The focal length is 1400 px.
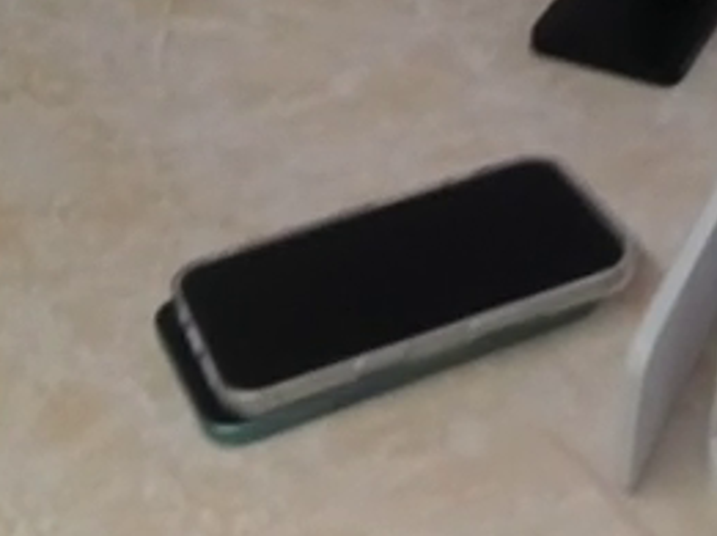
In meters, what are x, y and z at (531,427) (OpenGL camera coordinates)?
(0.056, -0.051, -0.448)

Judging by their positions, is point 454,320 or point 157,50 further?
point 157,50

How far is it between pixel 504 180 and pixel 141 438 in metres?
0.160

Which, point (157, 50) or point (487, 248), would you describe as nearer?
point (487, 248)

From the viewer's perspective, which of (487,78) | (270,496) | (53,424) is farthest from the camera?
(487,78)

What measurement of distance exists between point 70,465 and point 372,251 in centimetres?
12.5

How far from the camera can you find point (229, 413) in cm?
44.6

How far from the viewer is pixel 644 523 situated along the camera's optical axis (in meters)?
0.416

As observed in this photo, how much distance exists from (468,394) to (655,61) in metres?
0.203

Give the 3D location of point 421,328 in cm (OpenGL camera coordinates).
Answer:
(2.1, -2.0, -45.6)

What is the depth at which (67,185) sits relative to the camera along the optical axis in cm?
55.8

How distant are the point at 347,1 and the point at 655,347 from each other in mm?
307

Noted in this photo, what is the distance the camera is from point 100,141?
0.579m

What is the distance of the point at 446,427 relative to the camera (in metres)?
0.451

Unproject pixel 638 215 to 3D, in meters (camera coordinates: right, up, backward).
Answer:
(0.106, 0.020, -0.525)

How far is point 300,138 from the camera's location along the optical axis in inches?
22.53

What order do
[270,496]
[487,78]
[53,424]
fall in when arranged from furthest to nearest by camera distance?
[487,78]
[53,424]
[270,496]

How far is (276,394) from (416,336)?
0.162 ft

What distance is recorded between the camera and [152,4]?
65.9 cm

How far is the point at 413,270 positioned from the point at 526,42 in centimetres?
18.2

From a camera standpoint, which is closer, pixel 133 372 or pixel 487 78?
pixel 133 372

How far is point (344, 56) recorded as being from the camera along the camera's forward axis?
615 millimetres

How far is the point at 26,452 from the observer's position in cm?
45.3
